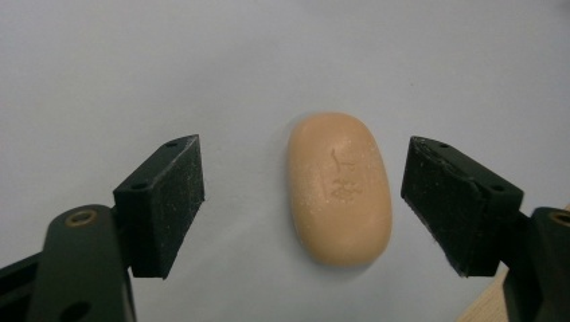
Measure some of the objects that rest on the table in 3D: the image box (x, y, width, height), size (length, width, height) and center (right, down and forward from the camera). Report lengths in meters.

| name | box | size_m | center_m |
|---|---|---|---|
| orange soap bar | [288, 113, 103, 153] | [0.087, 0.054, 0.027] | [0.029, 0.015, 0.172] |

